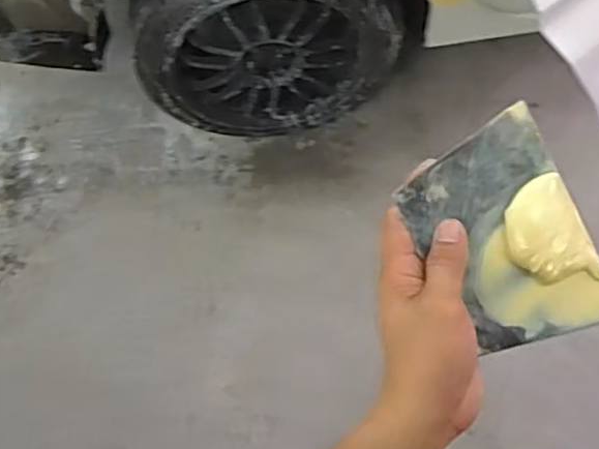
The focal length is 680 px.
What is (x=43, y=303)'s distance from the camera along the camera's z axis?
171.4cm

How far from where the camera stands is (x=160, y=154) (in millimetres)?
1808

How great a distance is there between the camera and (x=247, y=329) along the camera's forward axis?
5.429ft

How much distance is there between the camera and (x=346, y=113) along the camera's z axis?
1.808 m

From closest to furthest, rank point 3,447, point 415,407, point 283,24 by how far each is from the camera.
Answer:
point 415,407 < point 283,24 < point 3,447

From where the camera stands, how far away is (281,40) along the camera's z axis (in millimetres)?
1510

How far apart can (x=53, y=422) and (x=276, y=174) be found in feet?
2.738

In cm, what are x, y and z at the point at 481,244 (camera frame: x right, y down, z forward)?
(11.3, 1.2, 42.3)

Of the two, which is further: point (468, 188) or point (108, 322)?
point (108, 322)

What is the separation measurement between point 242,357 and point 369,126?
0.700m

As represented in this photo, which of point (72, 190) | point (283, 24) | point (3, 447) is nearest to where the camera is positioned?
point (283, 24)

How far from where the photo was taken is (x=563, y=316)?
1.397 ft

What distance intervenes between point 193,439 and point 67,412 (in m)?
0.316

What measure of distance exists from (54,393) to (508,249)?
4.869 feet

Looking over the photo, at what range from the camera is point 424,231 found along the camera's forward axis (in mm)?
424

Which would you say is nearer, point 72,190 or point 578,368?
point 578,368

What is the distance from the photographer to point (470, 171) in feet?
1.390

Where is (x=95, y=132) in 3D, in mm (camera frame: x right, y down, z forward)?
(-554, -249, 1824)

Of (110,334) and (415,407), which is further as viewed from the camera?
(110,334)

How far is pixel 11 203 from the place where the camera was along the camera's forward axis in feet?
6.055

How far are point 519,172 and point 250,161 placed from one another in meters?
1.427

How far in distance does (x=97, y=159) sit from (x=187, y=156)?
0.795ft

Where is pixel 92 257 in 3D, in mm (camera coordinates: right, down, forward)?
(-540, 85, 1757)
